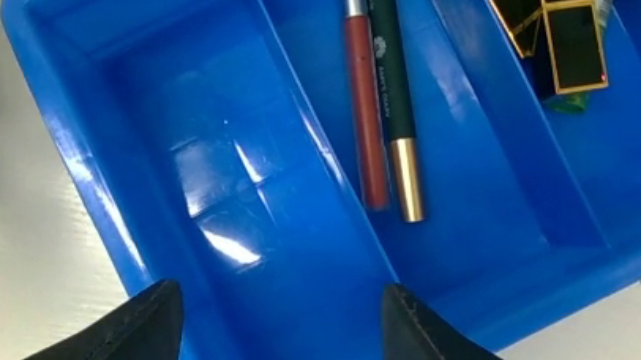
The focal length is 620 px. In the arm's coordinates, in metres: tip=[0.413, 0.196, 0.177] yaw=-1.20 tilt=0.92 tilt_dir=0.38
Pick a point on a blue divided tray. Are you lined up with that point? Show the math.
Blue divided tray: at (182, 43)
Going straight down, the gripper lands at: (297, 269)
Offset right in the image ≈ -0.057 m
Offset up in the image ≈ 0.109 m
Image right, in the arm's axes = (cos(yaw), sin(yaw)) = (cos(-1.20), sin(-1.20)) = (0.362, -0.932)
Image up, in the arm's axes = (-sin(yaw), cos(yaw)) = (0.932, 0.362)
Move = offset right * image right + offset up * image up = -0.057 * (0.362, -0.932) + 0.109 * (0.932, 0.362) = (0.081, 0.093) m
Target = tip + move = (0.413, 0.196) + (0.081, 0.093) = (0.494, 0.289) m
Distance to move = sqrt(0.081^2 + 0.093^2) = 0.123 m
Lined up (within 0.02 m)? 0.123 >= 0.02, so no
